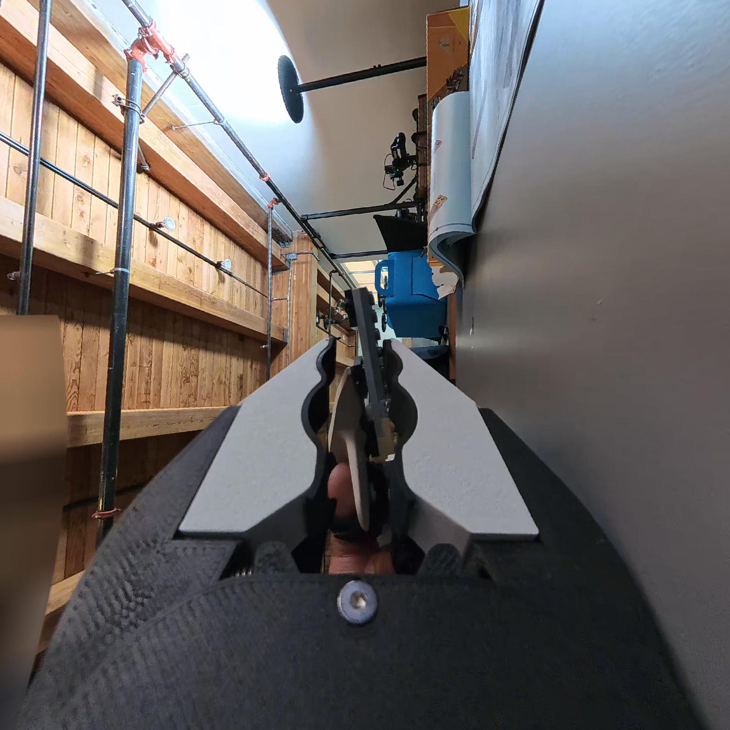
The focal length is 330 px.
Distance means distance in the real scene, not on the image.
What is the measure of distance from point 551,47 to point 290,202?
5078mm

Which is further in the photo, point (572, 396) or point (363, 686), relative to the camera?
point (572, 396)

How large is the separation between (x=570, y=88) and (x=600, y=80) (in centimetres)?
2.1

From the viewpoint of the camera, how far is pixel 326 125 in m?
3.314

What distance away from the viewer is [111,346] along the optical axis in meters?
2.250

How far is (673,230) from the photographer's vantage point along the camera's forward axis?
5.2 cm

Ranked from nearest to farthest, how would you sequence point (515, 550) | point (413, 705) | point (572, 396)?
point (413, 705), point (515, 550), point (572, 396)

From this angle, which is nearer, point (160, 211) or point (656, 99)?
point (656, 99)

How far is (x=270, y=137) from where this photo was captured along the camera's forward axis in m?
3.480

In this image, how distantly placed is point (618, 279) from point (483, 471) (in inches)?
1.91

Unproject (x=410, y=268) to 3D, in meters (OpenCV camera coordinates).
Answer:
(0.207, -0.440, 1.530)

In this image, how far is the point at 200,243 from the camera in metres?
3.901

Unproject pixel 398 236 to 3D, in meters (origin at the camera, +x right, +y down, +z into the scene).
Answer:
(0.154, -0.597, 1.565)

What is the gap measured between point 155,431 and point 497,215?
3283 millimetres

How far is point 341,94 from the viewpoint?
2975 millimetres

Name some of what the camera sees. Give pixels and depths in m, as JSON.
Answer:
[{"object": "cardboard box", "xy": [448, 43], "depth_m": 0.386}, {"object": "blue bin", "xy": [409, 300], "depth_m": 1.493}, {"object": "tan brick", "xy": [385, 439], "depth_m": 0.147}, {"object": "curled booklet", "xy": [452, 171], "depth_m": 0.301}, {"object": "table", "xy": [606, 278], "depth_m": 0.072}, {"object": "dark grey lego plate assembly", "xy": [368, 343], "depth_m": 0.138}]

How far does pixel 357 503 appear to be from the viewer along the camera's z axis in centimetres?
15.8

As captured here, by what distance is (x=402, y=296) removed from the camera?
1.505 m
